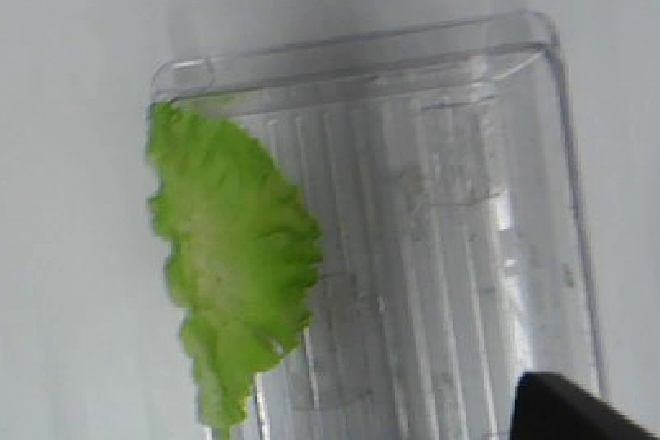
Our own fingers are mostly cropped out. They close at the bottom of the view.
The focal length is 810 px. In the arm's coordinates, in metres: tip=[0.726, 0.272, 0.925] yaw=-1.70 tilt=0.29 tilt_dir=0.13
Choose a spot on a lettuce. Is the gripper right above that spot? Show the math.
Lettuce: pixel (234, 220)
Spot straight below the gripper: (268, 264)
Offset right in the picture: about -0.012 m
Offset up in the picture: about 0.018 m
Picture right, in the arm's axes = (cos(yaw), sin(yaw)) = (cos(-1.70), sin(-1.70)) = (-0.129, -0.992)
Picture up, in the arm's axes = (-sin(yaw), cos(yaw)) = (0.992, -0.129)
Move = offset right * picture right + offset up * picture up = -0.012 * (-0.129, -0.992) + 0.018 * (0.992, -0.129) = (0.019, 0.010) m
Target = tip + move = (0.726, 0.272) + (0.019, 0.010) = (0.745, 0.282) m
Distance to move = sqrt(0.019^2 + 0.010^2) = 0.021 m
Lined up (within 0.02 m)? 0.021 >= 0.02, so no
